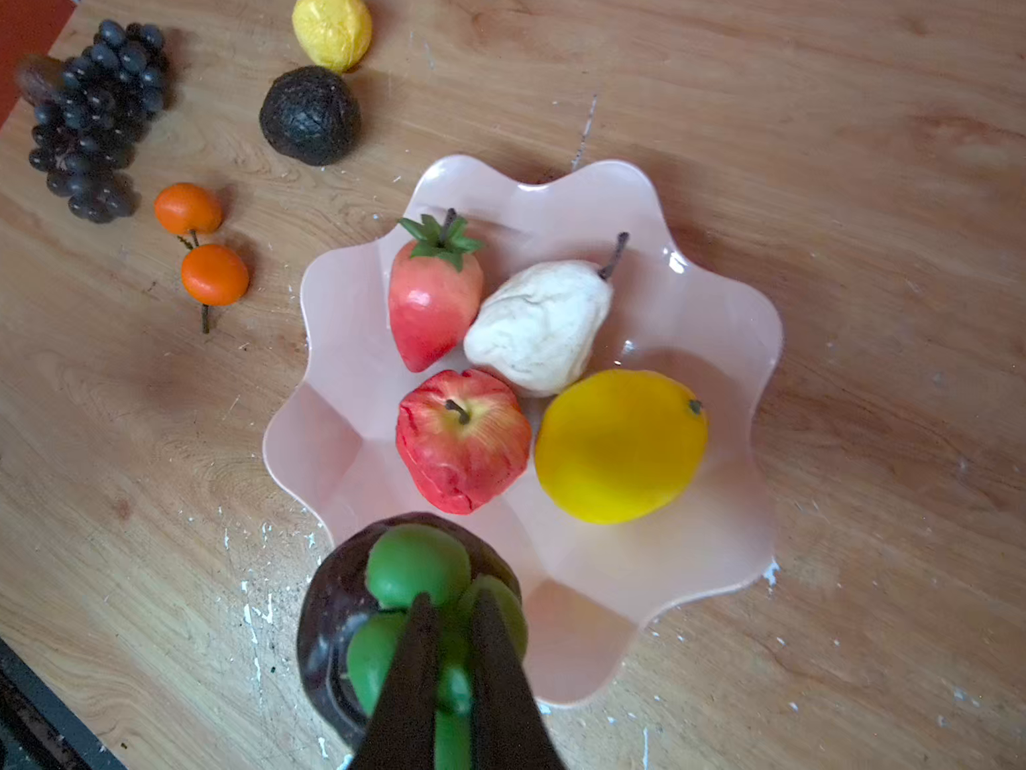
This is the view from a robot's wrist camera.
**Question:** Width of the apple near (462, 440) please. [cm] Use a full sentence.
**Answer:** A grasp on the apple near (462, 440) requires a jaw opening of about 6.3 centimetres.

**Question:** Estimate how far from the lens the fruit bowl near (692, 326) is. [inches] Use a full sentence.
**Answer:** Looking through the camera, the fruit bowl near (692, 326) is about 9.0 inches away.

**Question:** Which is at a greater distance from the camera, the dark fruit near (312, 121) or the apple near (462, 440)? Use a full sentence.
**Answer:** Between the dark fruit near (312, 121) and the apple near (462, 440), the object deeper in the scene is the dark fruit.

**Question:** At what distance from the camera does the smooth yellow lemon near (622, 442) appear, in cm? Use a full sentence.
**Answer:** In this image, the depth of the smooth yellow lemon near (622, 442) is roughly 19.3 centimetres.

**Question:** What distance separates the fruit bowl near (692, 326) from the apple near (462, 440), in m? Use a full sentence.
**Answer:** The direct distance between the fruit bowl near (692, 326) and the apple near (462, 440) works out to 0.129 metres.

